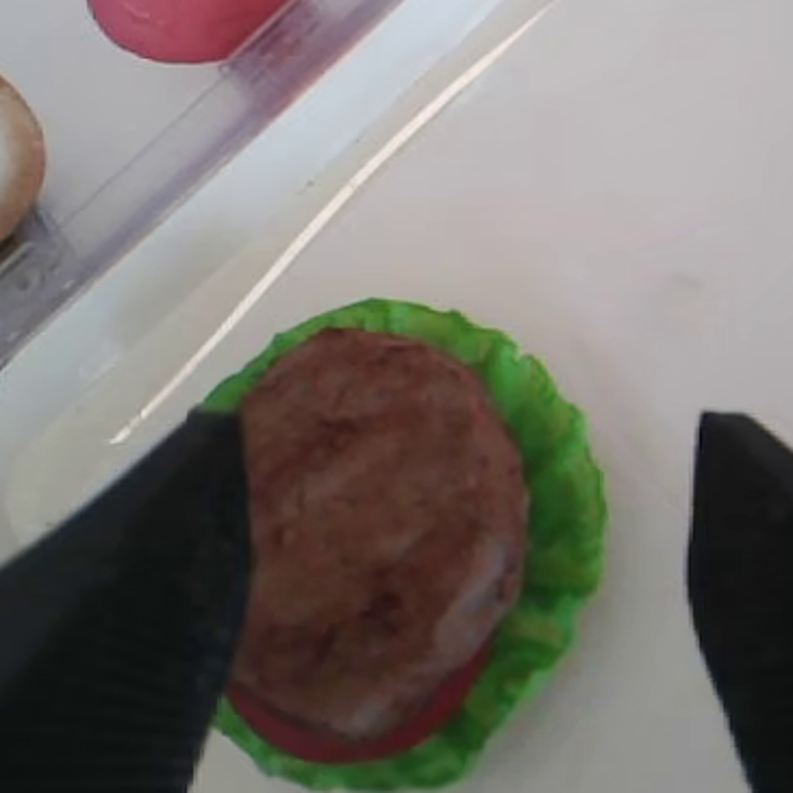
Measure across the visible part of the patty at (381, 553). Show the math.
True span ≈ 8.8 cm
Edge pixels: (377, 735), (387, 336)
Span in the image = √((387 - 377)² + (735 - 336)²) = 399 px
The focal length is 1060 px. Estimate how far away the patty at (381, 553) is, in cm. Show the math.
Depth = focal length · true span / span in the image = 1060 · 8.8 / 399 = 23.4 cm
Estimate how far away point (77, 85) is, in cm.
39.2
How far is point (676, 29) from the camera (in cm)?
31.3
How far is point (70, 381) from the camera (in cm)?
33.7
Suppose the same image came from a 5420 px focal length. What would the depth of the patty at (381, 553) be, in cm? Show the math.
Depth = focal length · true span / span in the image = 5420 · 8.8 / 399 = 119.5 cm
